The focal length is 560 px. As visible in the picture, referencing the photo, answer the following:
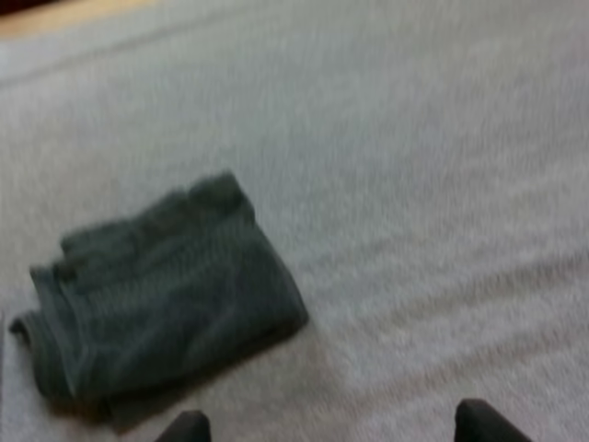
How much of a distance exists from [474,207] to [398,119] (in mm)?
96

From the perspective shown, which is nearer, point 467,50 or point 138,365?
point 138,365

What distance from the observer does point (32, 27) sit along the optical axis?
1.798 ft

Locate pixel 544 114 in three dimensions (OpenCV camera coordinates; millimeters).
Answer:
(175, -85, 413)

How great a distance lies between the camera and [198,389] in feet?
1.09

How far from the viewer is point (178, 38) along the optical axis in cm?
51.1

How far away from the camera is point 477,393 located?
12.27 inches

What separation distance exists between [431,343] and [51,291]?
0.780 ft

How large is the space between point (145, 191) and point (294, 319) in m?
0.16

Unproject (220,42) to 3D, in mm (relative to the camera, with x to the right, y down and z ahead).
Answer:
(-76, -167, 501)

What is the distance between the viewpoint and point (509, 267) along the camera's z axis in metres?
0.35

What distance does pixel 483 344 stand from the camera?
325 millimetres

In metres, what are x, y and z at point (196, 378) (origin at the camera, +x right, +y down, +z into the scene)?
(-0.065, 0.088, 0.335)

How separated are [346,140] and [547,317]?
0.19 m

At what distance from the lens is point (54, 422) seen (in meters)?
0.33

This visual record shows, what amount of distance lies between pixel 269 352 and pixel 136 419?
84 millimetres

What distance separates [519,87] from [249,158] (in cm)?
21.2

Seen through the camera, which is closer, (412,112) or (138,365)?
(138,365)

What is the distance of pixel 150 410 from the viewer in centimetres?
32.8

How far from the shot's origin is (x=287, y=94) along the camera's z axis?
0.46 metres
